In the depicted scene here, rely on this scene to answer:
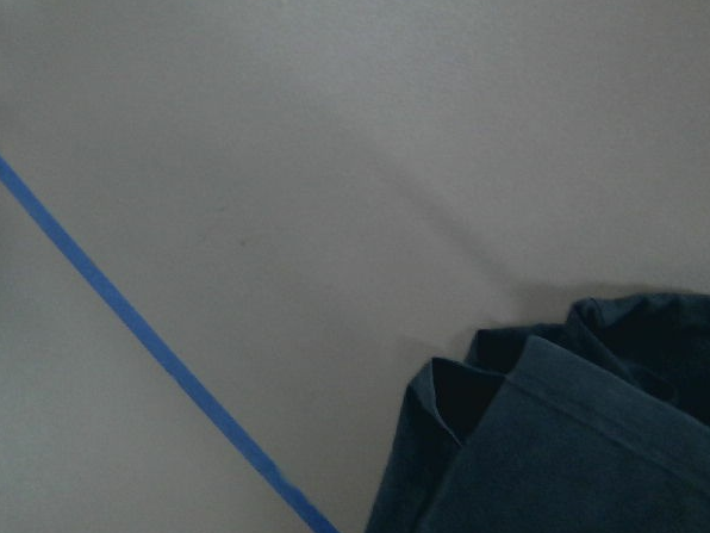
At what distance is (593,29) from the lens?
0.246 meters

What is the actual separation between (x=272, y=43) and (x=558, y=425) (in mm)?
221

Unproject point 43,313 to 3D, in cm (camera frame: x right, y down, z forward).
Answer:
(-17.4, 2.6, 30.8)

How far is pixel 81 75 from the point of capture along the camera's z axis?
0.301 metres

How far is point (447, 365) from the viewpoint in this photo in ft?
0.783

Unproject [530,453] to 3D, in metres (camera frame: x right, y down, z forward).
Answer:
(0.069, 0.073, 0.214)

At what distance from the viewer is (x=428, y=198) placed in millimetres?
262

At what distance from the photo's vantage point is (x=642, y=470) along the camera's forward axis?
0.673 ft

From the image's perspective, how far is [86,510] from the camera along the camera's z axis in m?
0.305

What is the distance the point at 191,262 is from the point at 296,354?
0.074 meters

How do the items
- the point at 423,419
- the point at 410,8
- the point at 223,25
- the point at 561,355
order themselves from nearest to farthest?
1. the point at 561,355
2. the point at 423,419
3. the point at 410,8
4. the point at 223,25

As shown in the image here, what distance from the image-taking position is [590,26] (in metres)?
0.246

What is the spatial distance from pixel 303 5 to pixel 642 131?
6.72 inches

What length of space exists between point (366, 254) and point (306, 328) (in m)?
0.048

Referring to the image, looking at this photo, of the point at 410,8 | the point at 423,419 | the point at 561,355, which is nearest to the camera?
the point at 561,355

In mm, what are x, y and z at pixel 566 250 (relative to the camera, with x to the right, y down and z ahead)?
(96, -7, 249)

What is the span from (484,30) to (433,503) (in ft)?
0.695

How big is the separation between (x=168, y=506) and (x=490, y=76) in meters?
0.273

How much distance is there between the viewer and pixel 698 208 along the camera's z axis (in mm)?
238

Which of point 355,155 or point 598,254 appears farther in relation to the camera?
point 355,155

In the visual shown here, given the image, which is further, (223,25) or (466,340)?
(223,25)

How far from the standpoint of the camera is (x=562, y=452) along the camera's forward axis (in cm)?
21.2
